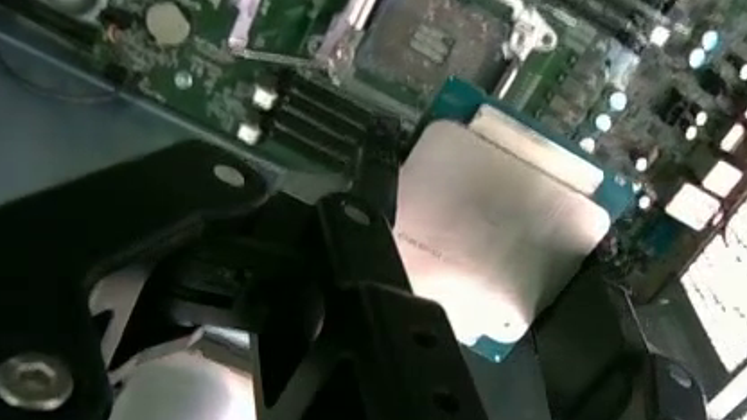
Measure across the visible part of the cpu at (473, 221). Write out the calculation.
Real size ≈ 4.2 cm
Opposite edges: (399, 177), (570, 279)
Size in pixels = √((570 − 399)² + (279 − 177)²) = 199 px
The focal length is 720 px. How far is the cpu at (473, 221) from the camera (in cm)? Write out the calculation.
Distance = focal length × real size ÷ size in pixels = 720 × 4.2 ÷ 199 = 15.2 cm
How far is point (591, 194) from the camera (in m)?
0.139
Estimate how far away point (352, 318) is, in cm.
8.8
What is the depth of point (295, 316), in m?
0.107
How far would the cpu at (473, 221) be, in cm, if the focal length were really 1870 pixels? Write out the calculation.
Distance = focal length × real size ÷ size in pixels = 1870 × 4.2 ÷ 199 = 39.5 cm
